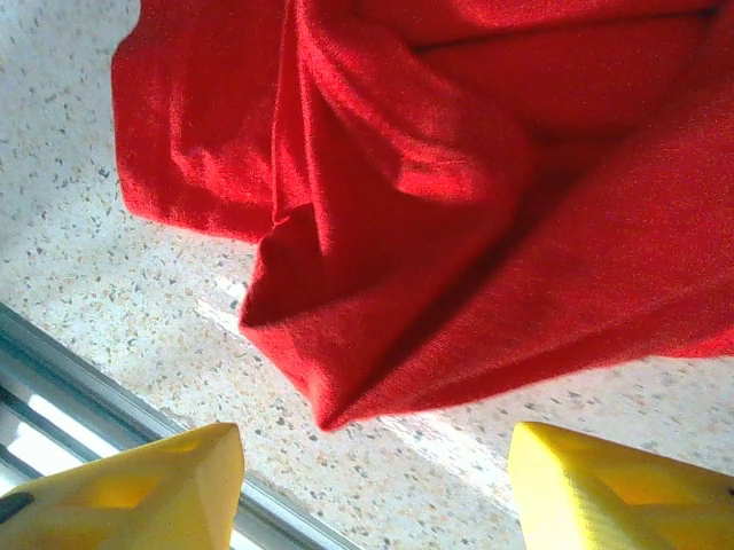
what's the side-to-side gap from the fingers to the metal rail located at (69, 383)
Answer:
left by 6.0 in
Tell me how much farther the gripper must advance to line up with the metal rail located at (69, 383).
Answer:
4.3 in
